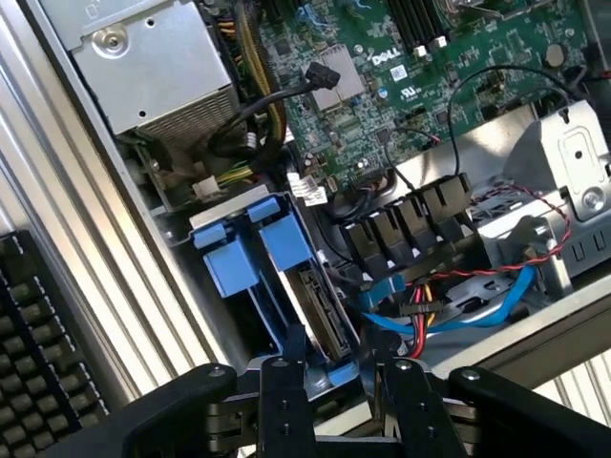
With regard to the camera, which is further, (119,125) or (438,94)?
(438,94)

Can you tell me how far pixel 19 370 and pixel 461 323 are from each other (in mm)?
356

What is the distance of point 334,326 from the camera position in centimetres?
22.0

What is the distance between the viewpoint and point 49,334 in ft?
1.041

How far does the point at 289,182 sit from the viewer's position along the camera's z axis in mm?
282

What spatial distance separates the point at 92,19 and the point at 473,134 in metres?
0.328

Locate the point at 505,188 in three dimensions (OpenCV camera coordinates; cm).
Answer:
(17.9, -4.0, 33.3)

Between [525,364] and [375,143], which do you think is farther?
[375,143]

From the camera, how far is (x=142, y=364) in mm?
367

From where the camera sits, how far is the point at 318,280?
217 mm

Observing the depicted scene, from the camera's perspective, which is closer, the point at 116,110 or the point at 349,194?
the point at 116,110

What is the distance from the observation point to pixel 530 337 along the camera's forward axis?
0.215 m

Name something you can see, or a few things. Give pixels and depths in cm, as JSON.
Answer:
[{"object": "disk", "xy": [321, 311], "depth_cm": 21.9}]

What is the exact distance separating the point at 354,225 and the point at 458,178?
0.282 ft

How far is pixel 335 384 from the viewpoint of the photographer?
8.46 inches

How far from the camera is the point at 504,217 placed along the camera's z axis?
280mm

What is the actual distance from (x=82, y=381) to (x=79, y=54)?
0.279 metres

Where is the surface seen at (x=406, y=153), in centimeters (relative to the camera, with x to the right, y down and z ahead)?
(9.5, -7.5, 35.1)
